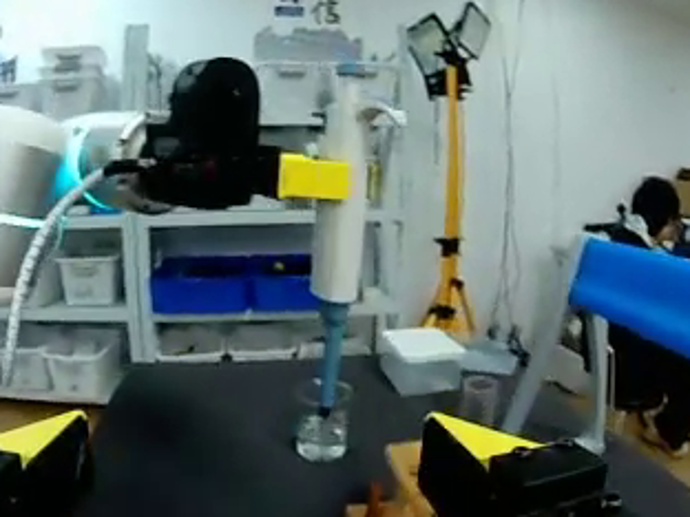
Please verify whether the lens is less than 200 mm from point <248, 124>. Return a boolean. False
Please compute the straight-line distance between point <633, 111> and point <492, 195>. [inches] 59.1 in
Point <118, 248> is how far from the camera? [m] 2.172 m
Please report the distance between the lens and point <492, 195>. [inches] 106.1 in
